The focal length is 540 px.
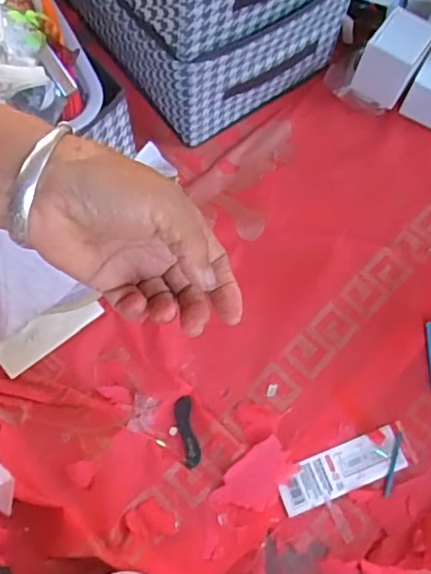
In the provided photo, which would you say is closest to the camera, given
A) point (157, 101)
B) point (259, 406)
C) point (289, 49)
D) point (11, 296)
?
point (11, 296)

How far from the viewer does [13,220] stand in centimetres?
24.5

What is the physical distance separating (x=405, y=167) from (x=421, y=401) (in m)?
0.340

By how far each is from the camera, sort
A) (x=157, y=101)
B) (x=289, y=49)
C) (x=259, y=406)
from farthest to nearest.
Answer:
(x=157, y=101) > (x=289, y=49) > (x=259, y=406)

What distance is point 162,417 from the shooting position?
2.178 ft

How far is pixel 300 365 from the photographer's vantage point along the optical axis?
69.3 cm

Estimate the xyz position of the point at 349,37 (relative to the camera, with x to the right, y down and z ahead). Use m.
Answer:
(0.208, -0.388, 0.837)

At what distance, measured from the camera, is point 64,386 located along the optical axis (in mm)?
664

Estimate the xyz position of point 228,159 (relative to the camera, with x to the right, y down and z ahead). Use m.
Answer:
(0.019, -0.188, 0.797)

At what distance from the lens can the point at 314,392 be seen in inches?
26.75

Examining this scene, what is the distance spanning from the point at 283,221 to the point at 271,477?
0.340 m

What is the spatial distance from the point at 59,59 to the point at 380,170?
0.462 metres

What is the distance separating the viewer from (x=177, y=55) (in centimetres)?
62.7

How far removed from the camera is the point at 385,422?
67.1cm

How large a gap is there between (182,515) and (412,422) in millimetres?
301

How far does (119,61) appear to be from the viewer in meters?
0.831

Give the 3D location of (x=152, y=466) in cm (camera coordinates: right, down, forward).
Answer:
(-7.5, 21.1, 63.9)

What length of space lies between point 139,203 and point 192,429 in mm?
460

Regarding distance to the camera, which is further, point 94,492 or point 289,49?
point 289,49

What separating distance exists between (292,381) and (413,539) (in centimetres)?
22.1

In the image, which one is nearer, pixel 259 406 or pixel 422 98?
pixel 259 406

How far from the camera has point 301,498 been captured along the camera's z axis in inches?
25.03

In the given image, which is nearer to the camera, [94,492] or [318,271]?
[94,492]
